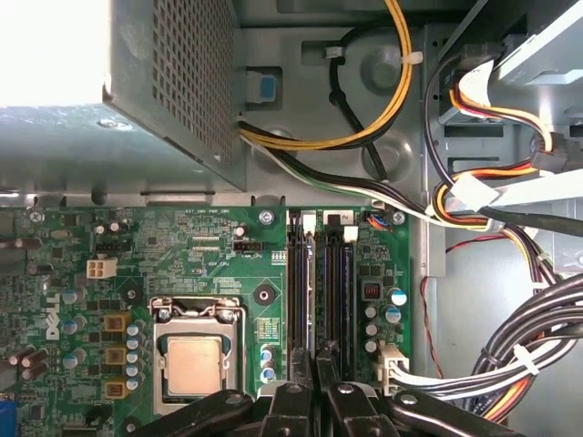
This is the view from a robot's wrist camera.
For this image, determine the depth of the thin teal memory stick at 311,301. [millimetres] approximately 189 millimetres
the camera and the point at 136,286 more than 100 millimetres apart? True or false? true
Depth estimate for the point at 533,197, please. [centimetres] approximately 11.1 centimetres
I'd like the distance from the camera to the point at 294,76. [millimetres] approximately 213 millimetres
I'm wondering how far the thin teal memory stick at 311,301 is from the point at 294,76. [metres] approximately 0.130 metres
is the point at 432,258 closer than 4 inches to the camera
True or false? false
